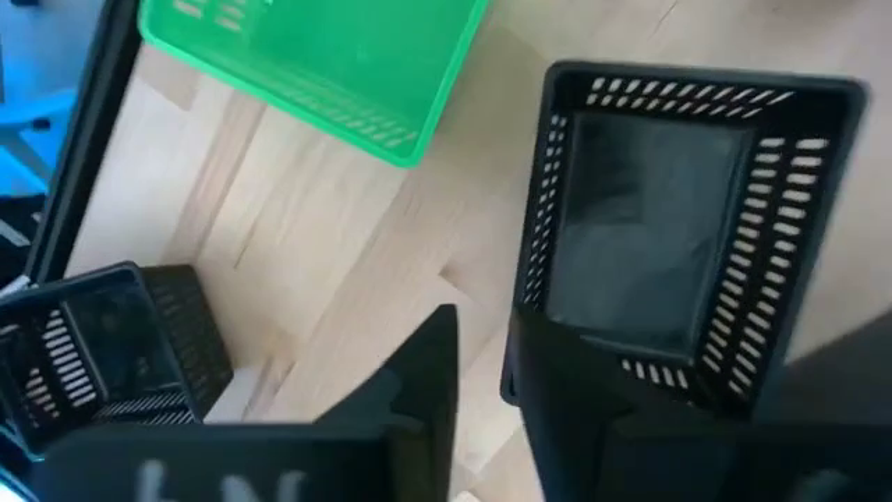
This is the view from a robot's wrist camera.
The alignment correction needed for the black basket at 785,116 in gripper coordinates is 13.1 centimeters right and 4.3 centimeters up.
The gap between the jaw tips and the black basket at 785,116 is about 16.9 centimeters.
